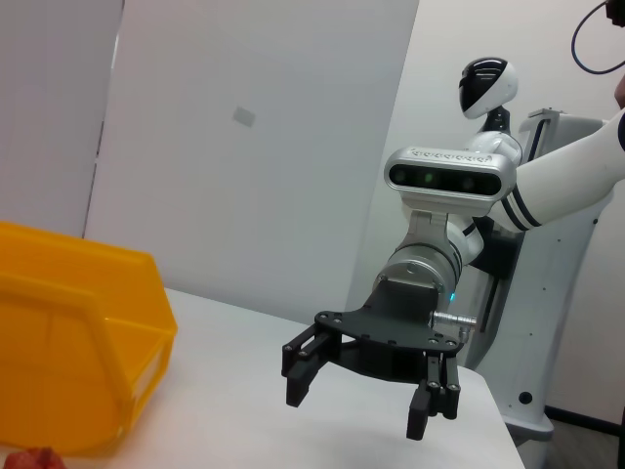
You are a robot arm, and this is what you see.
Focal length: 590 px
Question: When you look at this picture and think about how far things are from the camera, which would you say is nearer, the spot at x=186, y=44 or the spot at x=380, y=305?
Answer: the spot at x=380, y=305

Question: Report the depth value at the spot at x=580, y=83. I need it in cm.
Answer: 229.4 centimetres

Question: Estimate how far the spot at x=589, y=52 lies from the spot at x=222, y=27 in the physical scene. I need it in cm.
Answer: 191.0 centimetres

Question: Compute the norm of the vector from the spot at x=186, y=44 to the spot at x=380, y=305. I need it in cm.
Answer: 57.7 centimetres

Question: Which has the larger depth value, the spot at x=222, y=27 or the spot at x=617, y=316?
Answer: the spot at x=617, y=316

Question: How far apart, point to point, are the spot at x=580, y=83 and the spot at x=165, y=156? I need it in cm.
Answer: 195.3 centimetres

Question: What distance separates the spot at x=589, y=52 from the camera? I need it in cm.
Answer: 227.9 centimetres

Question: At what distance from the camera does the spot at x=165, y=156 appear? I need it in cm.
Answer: 87.1 centimetres

